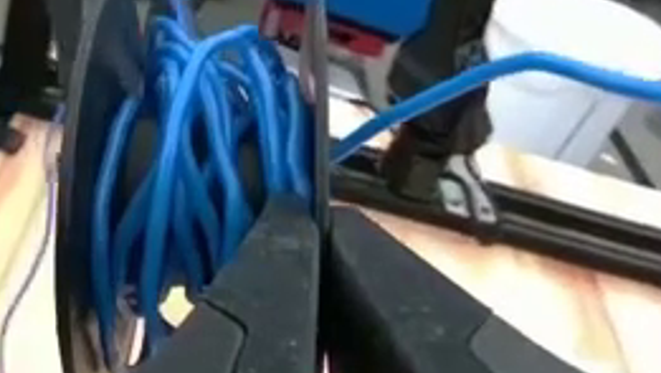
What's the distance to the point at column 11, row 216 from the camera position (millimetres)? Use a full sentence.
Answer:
Relative to the camera, the point at column 11, row 216 sits at a depth of 590 mm.
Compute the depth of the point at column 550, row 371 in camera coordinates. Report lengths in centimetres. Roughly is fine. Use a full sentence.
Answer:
The depth of the point at column 550, row 371 is 7 cm.
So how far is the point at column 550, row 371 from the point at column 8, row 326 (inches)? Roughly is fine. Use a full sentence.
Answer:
The actual distance between the point at column 550, row 371 and the point at column 8, row 326 is close to 20 in.
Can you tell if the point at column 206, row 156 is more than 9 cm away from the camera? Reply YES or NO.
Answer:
YES
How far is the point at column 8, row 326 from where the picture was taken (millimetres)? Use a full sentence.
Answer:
The depth of the point at column 8, row 326 is 514 mm.
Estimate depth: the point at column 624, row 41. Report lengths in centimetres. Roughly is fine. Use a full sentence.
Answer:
The point at column 624, row 41 appears at a camera distance of 188 cm.
